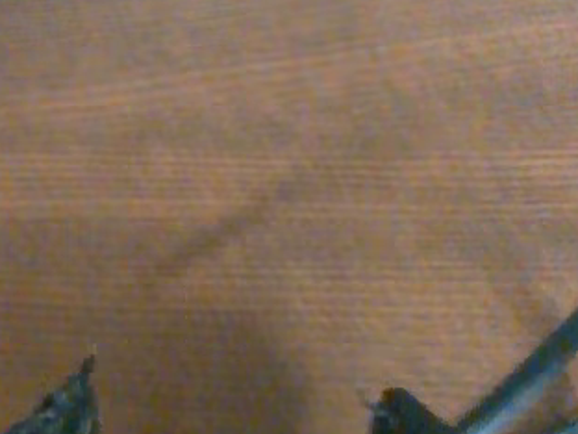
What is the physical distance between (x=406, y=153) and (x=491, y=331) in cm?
4.5

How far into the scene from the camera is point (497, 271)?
130 mm

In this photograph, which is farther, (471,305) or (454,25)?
(454,25)

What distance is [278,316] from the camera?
0.423 feet

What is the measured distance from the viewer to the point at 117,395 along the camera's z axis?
0.124 meters

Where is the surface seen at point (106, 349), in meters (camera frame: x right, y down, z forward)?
(-0.039, 0.029, 0.128)

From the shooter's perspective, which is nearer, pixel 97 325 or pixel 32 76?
pixel 97 325

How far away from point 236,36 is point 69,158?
56 millimetres

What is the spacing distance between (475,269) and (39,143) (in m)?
0.111

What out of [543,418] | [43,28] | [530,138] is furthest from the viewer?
[43,28]

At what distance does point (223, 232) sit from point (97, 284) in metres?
0.031

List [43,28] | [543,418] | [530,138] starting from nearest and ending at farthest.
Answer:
[543,418] < [530,138] < [43,28]

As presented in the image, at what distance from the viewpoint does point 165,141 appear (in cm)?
15.0

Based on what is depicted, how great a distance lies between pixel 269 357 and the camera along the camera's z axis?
125 mm

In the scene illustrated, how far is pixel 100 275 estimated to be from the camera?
0.444ft

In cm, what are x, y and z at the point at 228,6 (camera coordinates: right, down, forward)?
(-1.7, -6.0, 16.8)

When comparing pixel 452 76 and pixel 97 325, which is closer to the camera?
pixel 97 325

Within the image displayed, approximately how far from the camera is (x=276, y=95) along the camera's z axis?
0.153 m

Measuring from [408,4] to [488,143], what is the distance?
1.85 inches

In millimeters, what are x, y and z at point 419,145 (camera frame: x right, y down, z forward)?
(31, -17, 145)

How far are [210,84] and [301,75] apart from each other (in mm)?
24

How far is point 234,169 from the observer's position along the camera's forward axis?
145mm

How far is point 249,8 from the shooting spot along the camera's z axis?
167 mm
